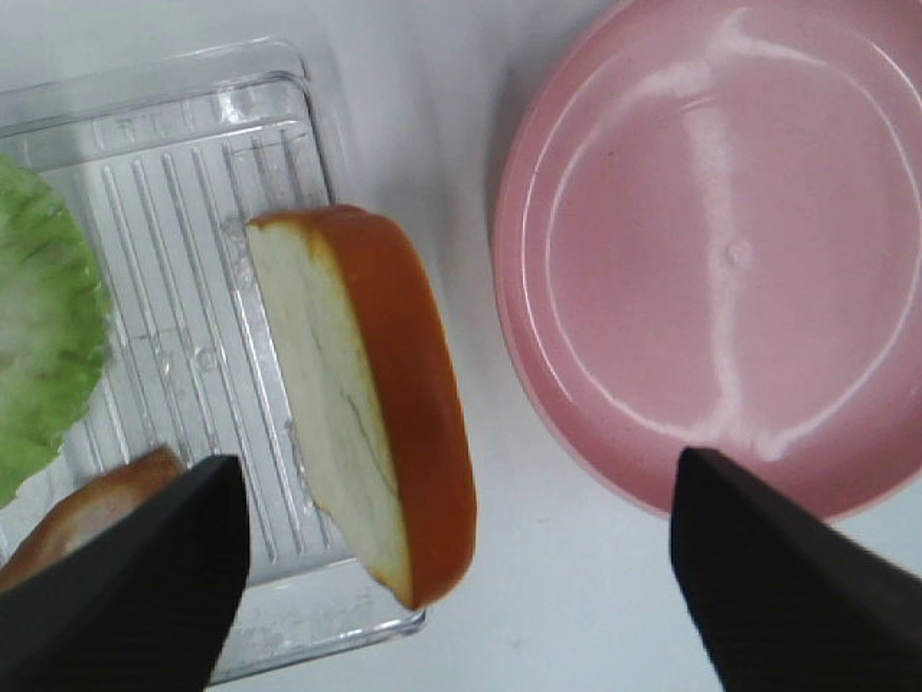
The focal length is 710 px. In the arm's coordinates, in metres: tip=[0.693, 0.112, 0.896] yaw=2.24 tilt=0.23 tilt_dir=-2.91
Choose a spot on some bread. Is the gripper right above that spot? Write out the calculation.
Bread: pixel (343, 284)
Where the gripper would land: (440, 439)
Offset right in the image: about -0.020 m
Offset up in the image: about 0.033 m
Image right, in the arm's axes = (cos(yaw), sin(yaw)) = (cos(2.24), sin(2.24)) = (-0.620, 0.784)
Image up, in the arm's axes = (-sin(yaw), cos(yaw)) = (-0.784, -0.620)
Move = offset right * image right + offset up * image up = -0.020 * (-0.620, 0.784) + 0.033 * (-0.784, -0.620) = (-0.013, -0.036) m
New position = tip + move = (0.693, 0.112) + (-0.013, -0.036) = (0.680, 0.076) m
Length of the move = sqrt((-0.013)^2 + (-0.036)^2) = 0.038 m
Lined up (within 0.02 m)? 0.038 >= 0.02, so no
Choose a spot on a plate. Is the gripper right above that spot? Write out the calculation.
Plate: pixel (709, 245)
Where the gripper would land: (440, 439)
Offset right in the image: about 0.119 m
Offset up in the image: about 0.035 m
Image right, in the arm's axes = (cos(yaw), sin(yaw)) = (cos(2.24), sin(2.24)) = (-0.620, 0.784)
Image up, in the arm's axes = (-sin(yaw), cos(yaw)) = (-0.784, -0.620)
Move = offset right * image right + offset up * image up = 0.119 * (-0.620, 0.784) + 0.035 * (-0.784, -0.620) = (-0.101, 0.072) m
New position = tip + move = (0.693, 0.112) + (-0.101, 0.072) = (0.592, 0.184) m
Length of the move = sqrt((-0.101)^2 + 0.072^2) = 0.124 m
Lined up (within 0.02 m)? 0.124 >= 0.02, so no
